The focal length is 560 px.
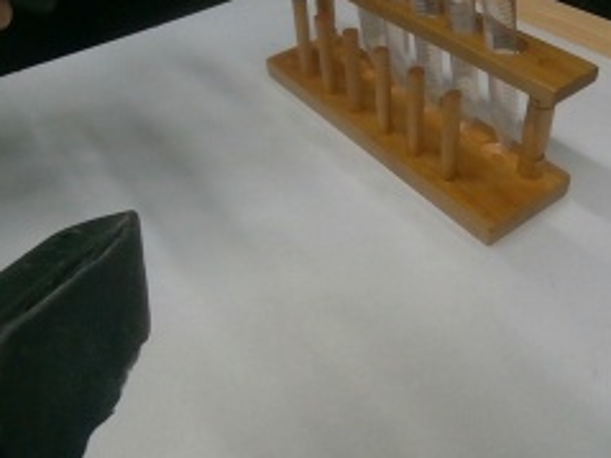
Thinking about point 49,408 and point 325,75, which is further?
point 325,75

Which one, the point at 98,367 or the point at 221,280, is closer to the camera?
the point at 98,367

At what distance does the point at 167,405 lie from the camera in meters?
0.256

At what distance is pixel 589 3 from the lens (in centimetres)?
138.3

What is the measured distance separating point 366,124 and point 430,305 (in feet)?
0.460

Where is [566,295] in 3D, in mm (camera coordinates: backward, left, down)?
(-269, -131, 33)

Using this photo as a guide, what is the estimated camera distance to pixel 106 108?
0.438 m

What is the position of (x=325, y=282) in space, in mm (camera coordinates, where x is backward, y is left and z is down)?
(-295, -12, 28)

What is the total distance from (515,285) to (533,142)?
7.9 cm

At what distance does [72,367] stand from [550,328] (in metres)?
0.237

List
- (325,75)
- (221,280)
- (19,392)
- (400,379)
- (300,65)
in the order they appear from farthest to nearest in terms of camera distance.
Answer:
(300,65), (325,75), (221,280), (400,379), (19,392)

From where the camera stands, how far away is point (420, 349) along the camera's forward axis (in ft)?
0.851

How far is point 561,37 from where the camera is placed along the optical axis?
1.581ft

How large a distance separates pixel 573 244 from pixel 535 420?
0.107 m

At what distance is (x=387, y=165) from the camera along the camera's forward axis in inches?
13.75

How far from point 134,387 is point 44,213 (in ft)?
0.489

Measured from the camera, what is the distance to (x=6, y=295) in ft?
0.227

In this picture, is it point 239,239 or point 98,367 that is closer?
point 98,367

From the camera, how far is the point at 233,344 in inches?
10.81

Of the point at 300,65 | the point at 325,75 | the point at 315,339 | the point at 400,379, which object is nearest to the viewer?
the point at 400,379

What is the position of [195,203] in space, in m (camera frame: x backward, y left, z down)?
(-0.349, 0.066, -0.016)

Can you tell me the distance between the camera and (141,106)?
435 millimetres

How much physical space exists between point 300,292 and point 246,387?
0.056 m
